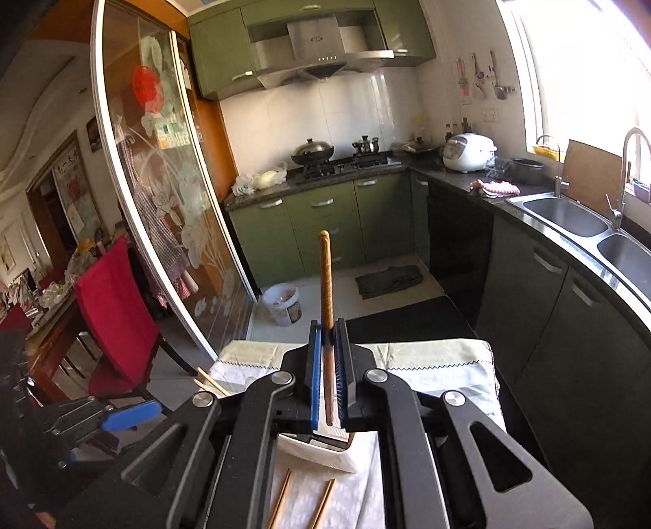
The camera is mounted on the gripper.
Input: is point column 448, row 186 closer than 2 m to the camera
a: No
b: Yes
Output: b
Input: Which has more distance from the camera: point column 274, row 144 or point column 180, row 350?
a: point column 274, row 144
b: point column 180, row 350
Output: a
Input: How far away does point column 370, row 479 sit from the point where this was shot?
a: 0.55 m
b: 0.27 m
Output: b
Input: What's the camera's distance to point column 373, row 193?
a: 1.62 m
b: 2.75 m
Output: a
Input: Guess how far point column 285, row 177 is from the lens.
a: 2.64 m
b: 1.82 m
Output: b
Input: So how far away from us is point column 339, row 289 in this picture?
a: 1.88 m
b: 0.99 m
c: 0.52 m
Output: a
